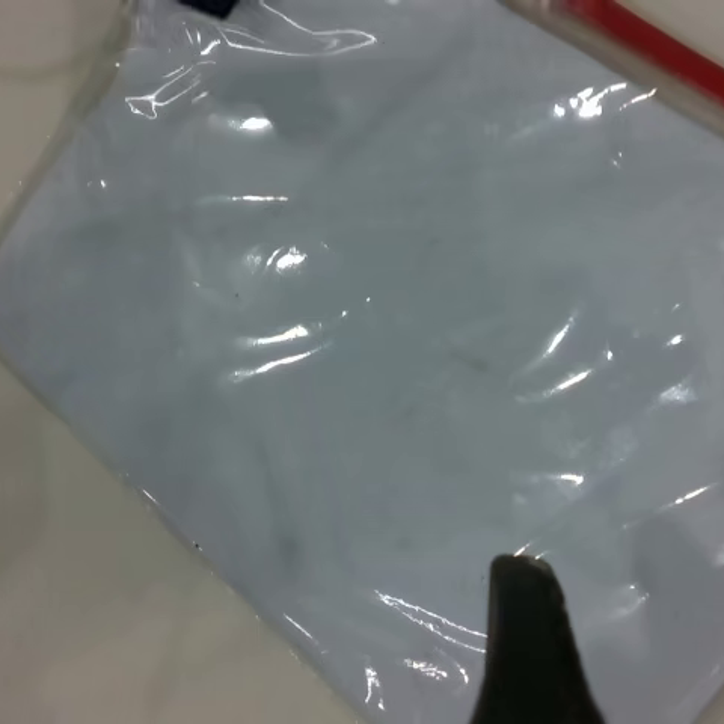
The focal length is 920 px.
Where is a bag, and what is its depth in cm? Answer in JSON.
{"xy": [406, 347], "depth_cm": 31.0}
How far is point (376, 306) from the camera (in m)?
0.32
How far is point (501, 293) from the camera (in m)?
0.30
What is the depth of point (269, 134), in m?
0.34
